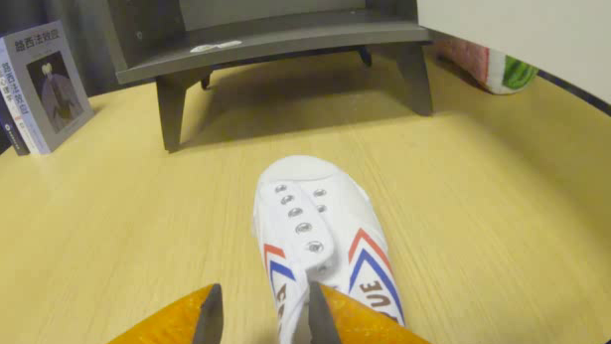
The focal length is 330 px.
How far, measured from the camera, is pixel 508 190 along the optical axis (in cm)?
26.1

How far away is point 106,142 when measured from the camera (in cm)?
43.4

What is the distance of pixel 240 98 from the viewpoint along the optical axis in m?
0.488

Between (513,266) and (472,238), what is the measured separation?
0.044 meters

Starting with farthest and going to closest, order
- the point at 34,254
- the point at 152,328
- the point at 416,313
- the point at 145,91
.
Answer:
1. the point at 145,91
2. the point at 34,254
3. the point at 416,313
4. the point at 152,328

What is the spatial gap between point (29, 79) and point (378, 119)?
1.829 feet

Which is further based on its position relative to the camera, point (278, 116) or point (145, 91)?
point (145, 91)

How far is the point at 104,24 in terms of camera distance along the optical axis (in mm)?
259

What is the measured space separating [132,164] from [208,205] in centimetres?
15.2

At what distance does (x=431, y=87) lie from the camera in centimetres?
45.2

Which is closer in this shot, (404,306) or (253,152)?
(404,306)

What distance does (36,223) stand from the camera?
0.923ft

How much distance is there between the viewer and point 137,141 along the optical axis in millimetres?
416

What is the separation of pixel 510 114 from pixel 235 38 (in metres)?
0.369

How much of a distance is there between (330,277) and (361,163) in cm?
17.6

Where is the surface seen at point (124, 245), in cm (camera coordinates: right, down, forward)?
(-16.0, 7.7, 25.2)

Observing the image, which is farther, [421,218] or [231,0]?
[231,0]

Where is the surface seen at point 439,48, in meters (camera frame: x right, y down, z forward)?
(0.260, -0.265, 0.542)

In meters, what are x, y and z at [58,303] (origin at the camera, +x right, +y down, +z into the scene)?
(-0.205, 0.132, 0.194)

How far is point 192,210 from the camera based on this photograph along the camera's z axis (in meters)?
0.285

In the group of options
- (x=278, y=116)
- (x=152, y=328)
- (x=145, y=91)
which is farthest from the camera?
(x=145, y=91)

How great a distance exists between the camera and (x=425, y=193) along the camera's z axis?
0.893 feet

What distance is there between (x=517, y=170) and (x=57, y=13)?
3.473 ft
